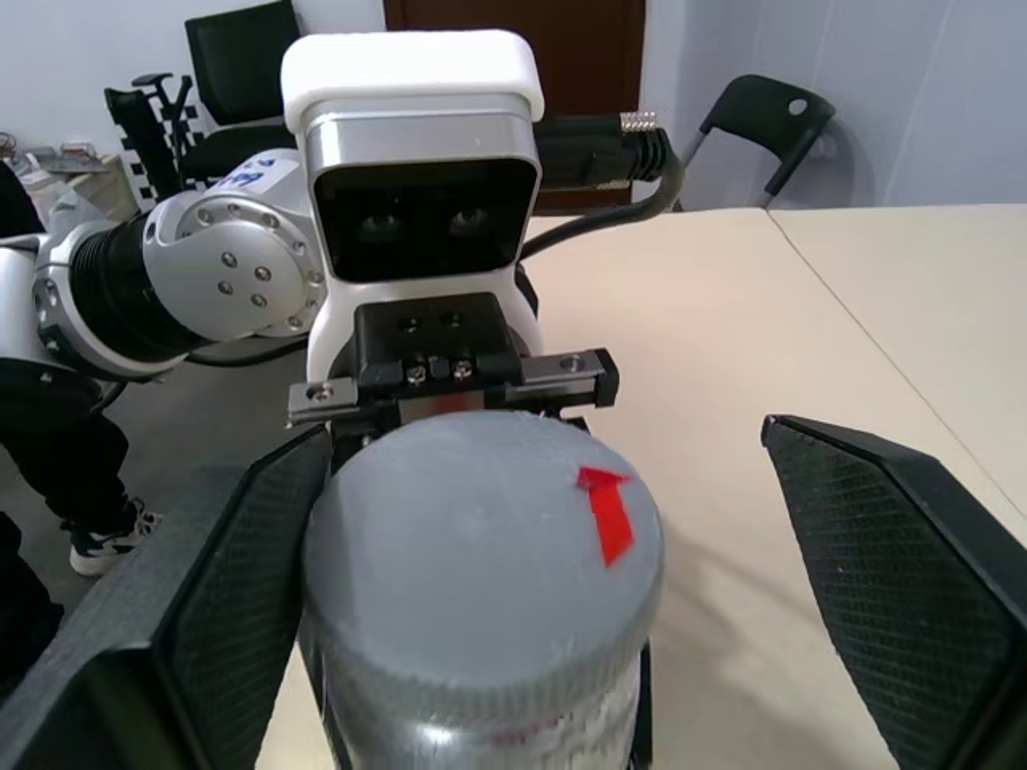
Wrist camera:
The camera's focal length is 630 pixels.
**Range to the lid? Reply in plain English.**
Around 3.2 inches.

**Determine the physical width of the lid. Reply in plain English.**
I'd put it at 1.8 inches.

